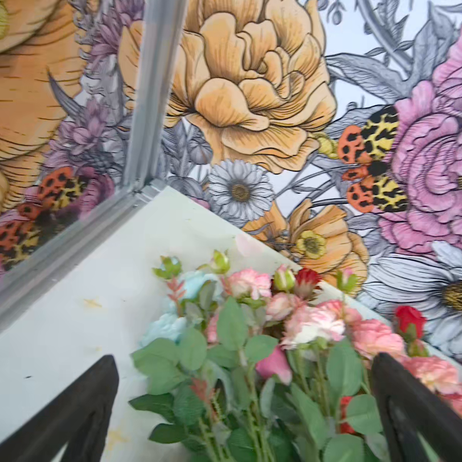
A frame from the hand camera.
[request] Quick sanity check: is the pale blue bloom located at column 190, row 284 closer than 5.7 inches to the end effector tips?
Options: No | Yes
[reply] No
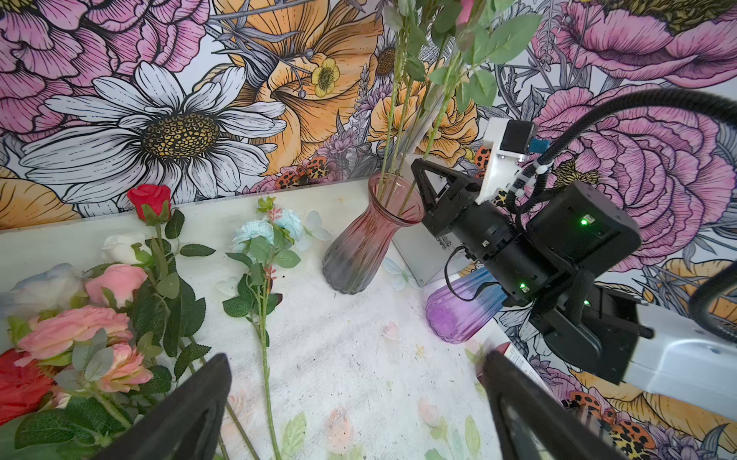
[request] Quick sanity check: is the loose pink blooms located at column 76, row 330 closer than 10 inches to the end effector tips?
Options: No | Yes
[reply] No
